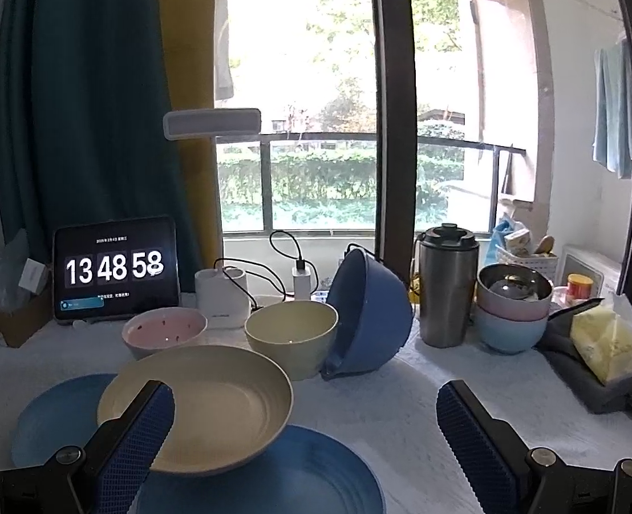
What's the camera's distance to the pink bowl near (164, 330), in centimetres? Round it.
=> Approx. 48 centimetres.
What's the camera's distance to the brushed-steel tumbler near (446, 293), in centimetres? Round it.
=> Approx. 46 centimetres.
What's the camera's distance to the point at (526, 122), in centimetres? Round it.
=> Approx. 192 centimetres.
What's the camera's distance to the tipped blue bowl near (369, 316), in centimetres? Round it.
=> Approx. 37 centimetres.
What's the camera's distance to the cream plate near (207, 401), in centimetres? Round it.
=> Approx. 34 centimetres.
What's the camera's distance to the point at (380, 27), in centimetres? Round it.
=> Approx. 60 centimetres.
